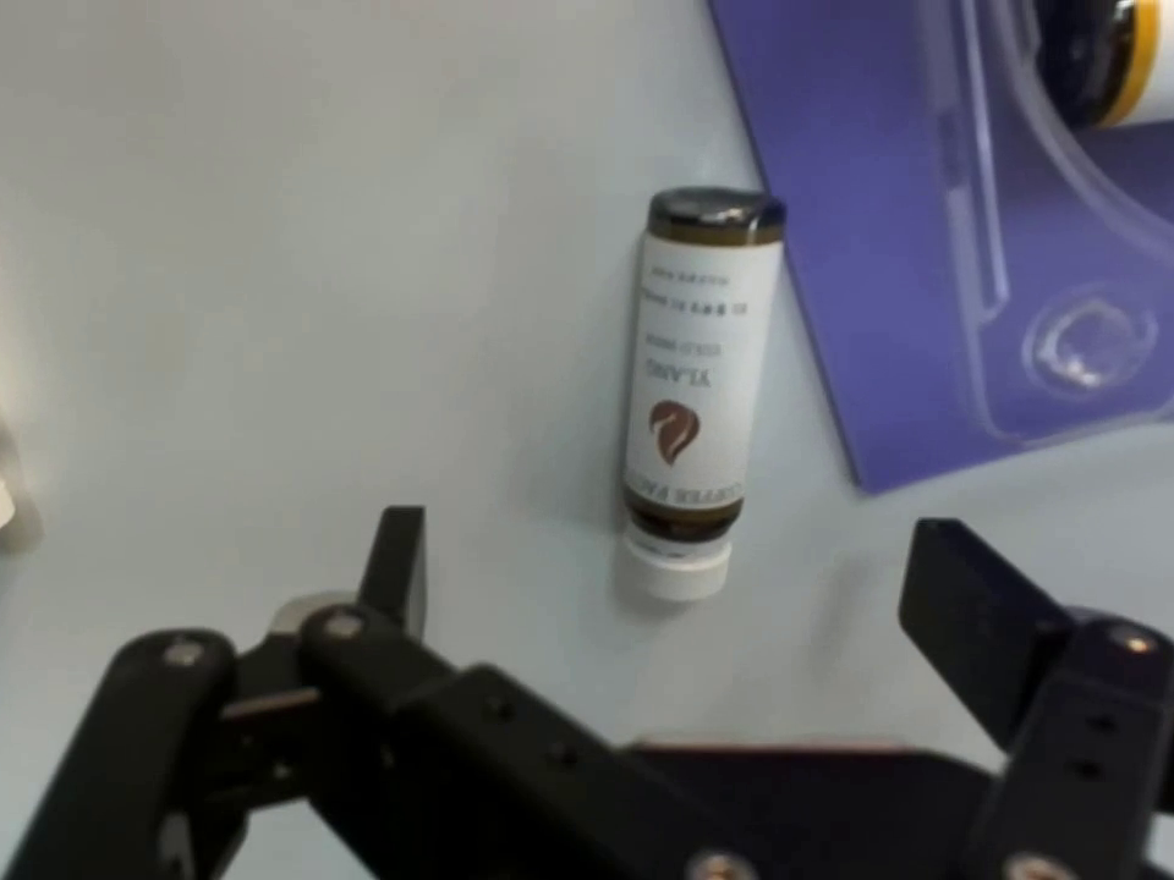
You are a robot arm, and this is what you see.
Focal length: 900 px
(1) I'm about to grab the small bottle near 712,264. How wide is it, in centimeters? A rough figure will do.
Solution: 2 centimeters
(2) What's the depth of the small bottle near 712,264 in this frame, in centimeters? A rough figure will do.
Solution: 15 centimeters
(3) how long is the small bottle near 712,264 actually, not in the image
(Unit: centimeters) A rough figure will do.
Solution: 8 centimeters
